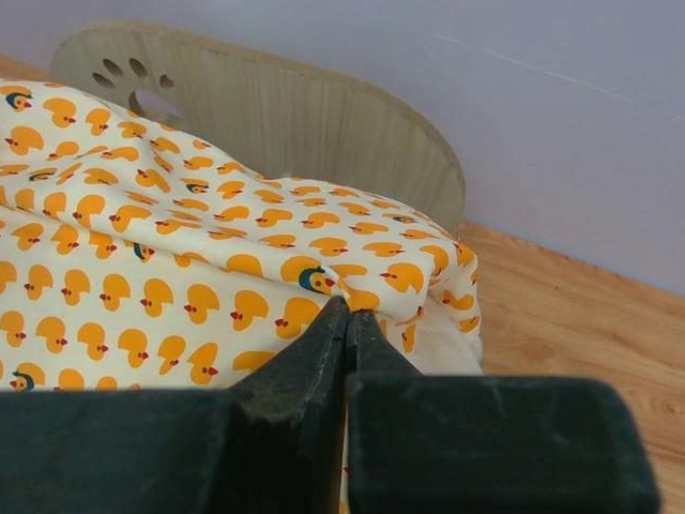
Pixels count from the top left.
Q1. How far does pixel (164, 162) lie from the point of view of this shot? [cm] Return JSON.
A1. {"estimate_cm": 24.0}

Q2. What depth would a depth sensor at the camera report for pixel (122, 287)? [cm] Return JSON.
A2. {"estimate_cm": 19.1}

Q3. Tell me how far into the scene pixel (595, 218) sits, measured from the camera. [cm] Return JSON.
A3. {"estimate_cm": 51.1}

Q4. dist pixel (567, 342) to pixel (510, 32)? [cm] Return JSON.
A4. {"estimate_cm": 34.8}

Q5. distance from pixel (595, 218) to pixel (371, 427)? [cm] Return JSON.
A5. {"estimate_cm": 56.2}

Q6. Please estimate how far pixel (164, 162) lies from pixel (122, 287). [cm] Return JSON.
A6. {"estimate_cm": 7.8}

Q7. What's the distance to pixel (567, 342) from the camera position? [cm] Return JSON.
A7. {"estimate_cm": 52.4}

Q8. Going by depth from the camera, is pixel (371, 427) the nearer one relative to pixel (510, 32)? Return JSON.
A8. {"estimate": true}

